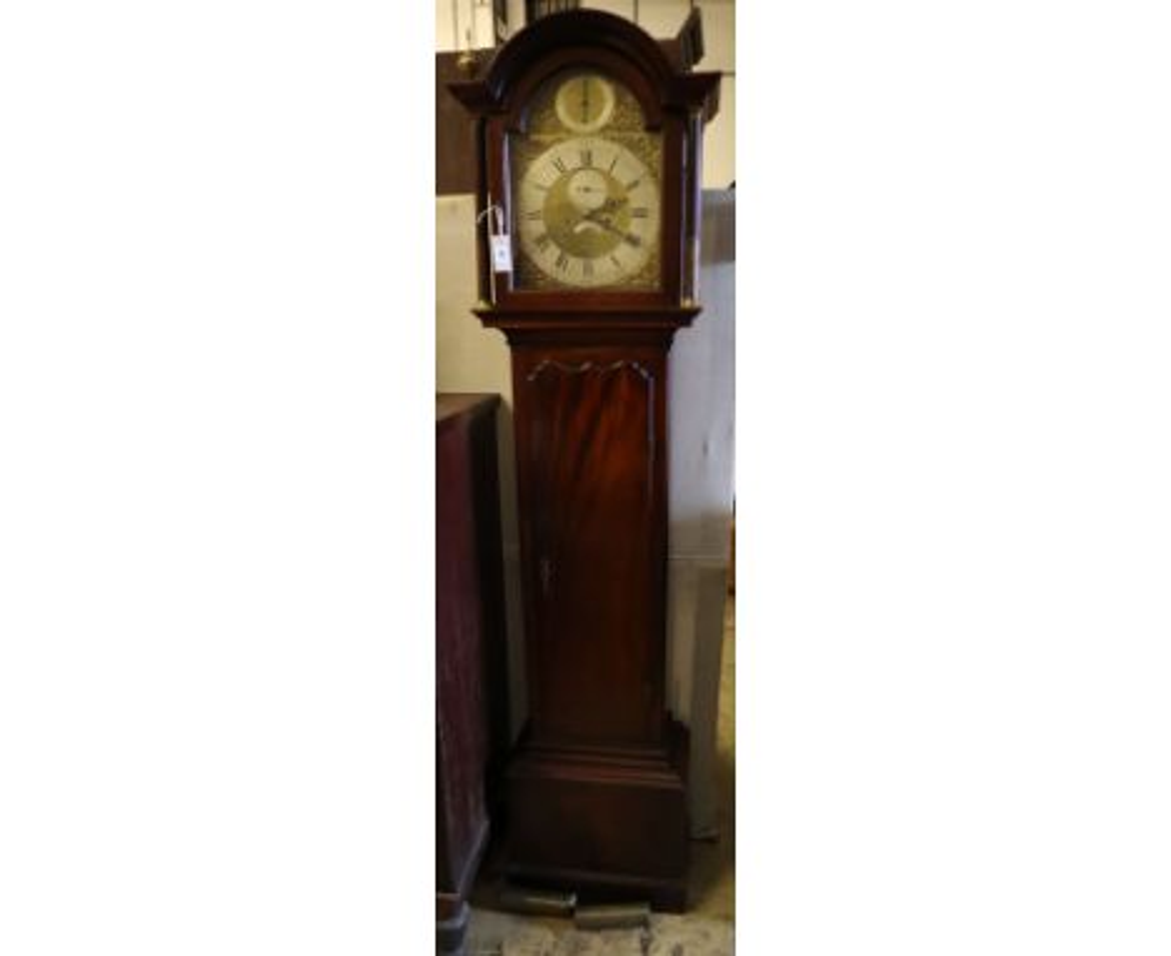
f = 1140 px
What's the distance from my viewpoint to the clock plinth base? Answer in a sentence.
That's 2.87 meters.
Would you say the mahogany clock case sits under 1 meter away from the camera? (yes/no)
no
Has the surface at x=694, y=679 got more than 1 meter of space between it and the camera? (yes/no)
yes
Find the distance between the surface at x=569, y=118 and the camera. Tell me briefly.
Around 2.57 meters.
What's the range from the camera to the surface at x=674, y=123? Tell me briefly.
Around 2.52 meters.
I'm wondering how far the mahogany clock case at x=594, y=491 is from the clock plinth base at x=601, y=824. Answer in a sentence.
I'd say 0.85 meters.
